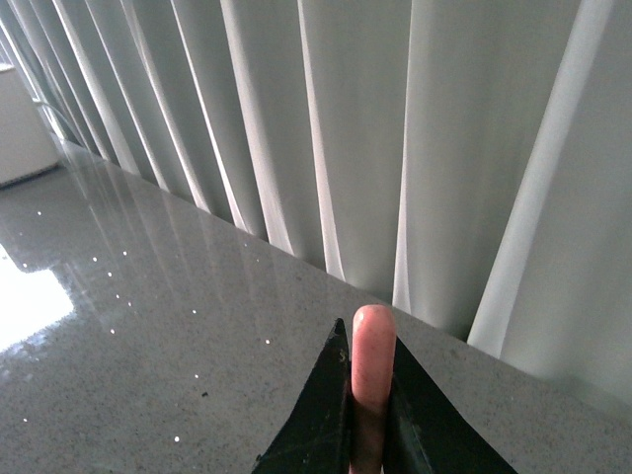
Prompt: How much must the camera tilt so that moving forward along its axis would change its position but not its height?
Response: 34°

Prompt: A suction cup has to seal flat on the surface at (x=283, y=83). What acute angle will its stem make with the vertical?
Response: 88°

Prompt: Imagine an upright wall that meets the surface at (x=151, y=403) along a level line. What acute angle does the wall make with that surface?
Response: 90°

